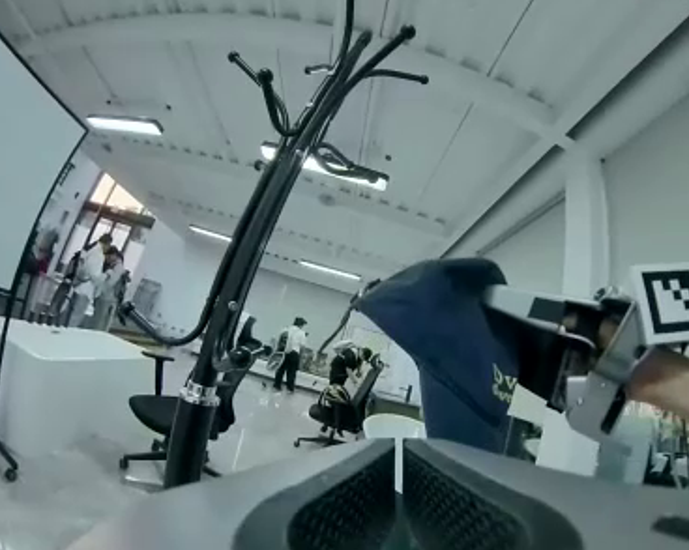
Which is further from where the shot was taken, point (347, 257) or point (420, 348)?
point (347, 257)

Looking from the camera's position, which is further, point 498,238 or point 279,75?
point 498,238

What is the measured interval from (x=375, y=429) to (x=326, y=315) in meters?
2.65

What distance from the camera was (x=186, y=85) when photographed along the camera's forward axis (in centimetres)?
239.2

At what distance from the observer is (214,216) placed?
4.96m

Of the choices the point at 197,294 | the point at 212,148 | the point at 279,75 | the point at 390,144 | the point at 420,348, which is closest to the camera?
the point at 420,348

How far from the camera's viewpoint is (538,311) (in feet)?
0.66

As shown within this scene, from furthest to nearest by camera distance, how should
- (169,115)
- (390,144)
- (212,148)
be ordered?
(212,148), (169,115), (390,144)

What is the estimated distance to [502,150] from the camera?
2006mm

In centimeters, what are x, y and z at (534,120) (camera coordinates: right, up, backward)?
(116.8, 103.1, -144.3)

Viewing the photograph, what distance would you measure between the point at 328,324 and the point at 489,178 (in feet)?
10.15

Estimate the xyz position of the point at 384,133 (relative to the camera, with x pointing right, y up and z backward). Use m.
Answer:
(0.320, 1.250, -2.348)

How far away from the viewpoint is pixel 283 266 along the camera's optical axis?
4665 millimetres

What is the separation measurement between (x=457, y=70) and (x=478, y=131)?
584 millimetres

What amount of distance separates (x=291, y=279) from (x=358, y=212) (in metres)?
1.81

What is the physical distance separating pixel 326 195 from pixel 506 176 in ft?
5.99

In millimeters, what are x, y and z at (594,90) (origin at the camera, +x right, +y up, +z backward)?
(1330, 1091, -1055)

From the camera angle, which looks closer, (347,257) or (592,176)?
(592,176)

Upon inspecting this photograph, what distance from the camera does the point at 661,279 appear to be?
13.8cm

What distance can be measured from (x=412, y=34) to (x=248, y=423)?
349.8 cm

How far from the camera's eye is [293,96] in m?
2.26

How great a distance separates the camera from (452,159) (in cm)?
234.1

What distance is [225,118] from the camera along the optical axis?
9.079 ft
